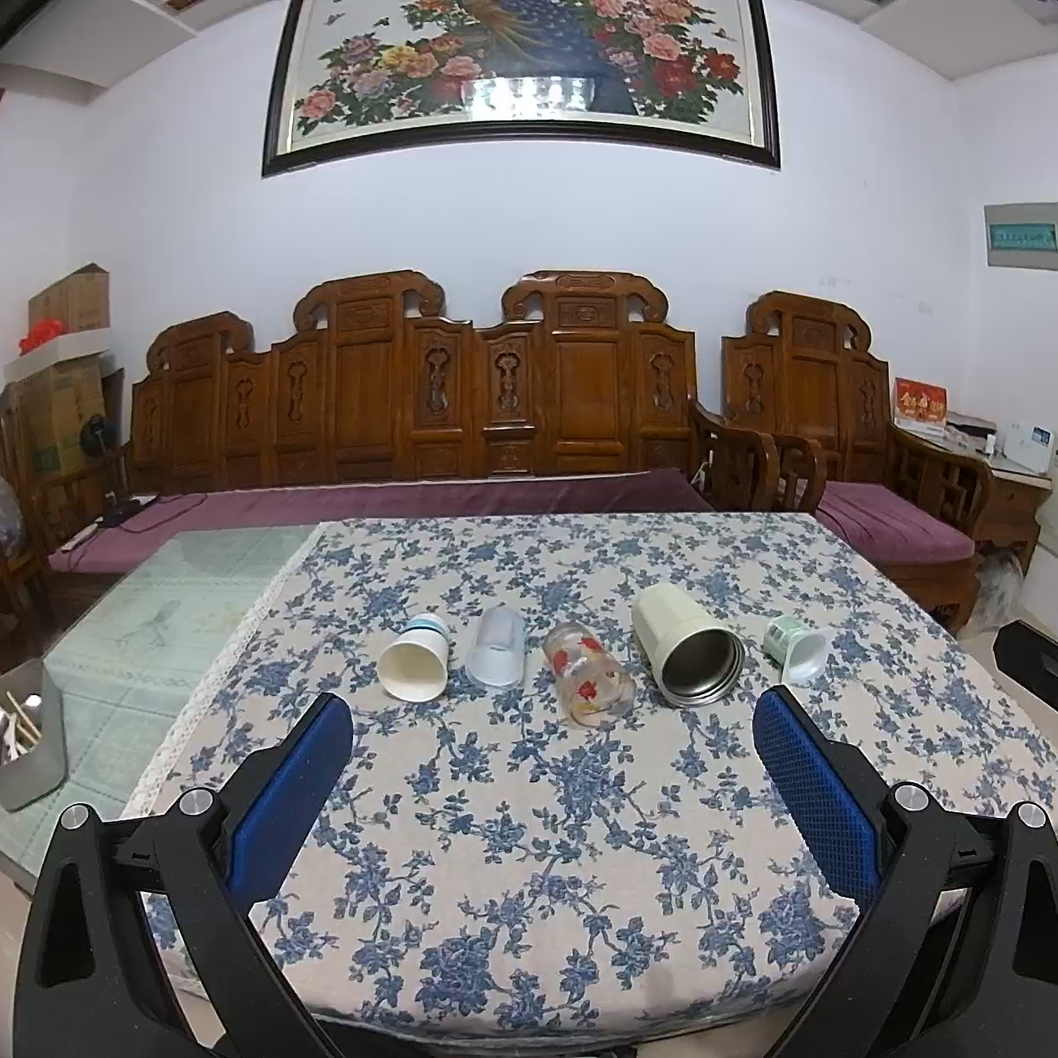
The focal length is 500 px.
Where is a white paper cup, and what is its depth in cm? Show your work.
Location: (413, 666)
Edge pixels: (396, 639), (446, 684)
Size in the image = √((446 - 396)² + (684 - 639)²) = 67 px
Physical size ≈ 6.5 cm
Distance from the camera = focal length · physical size / size in the image = 500 · 6.5 / 67 = 48.5 cm
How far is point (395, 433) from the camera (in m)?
1.503
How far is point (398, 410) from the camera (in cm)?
148.8
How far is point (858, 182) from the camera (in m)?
1.251
